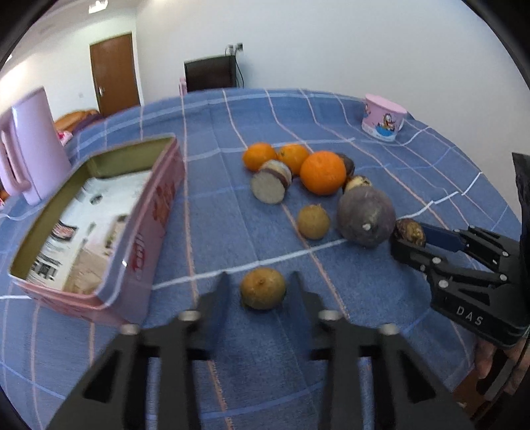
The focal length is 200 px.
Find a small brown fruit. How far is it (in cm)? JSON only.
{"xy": [313, 221], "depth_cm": 14.8}
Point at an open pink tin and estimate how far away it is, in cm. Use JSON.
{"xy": [166, 185], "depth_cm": 16.9}
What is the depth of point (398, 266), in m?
0.14
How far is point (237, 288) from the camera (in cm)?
12.7
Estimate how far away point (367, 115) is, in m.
0.35
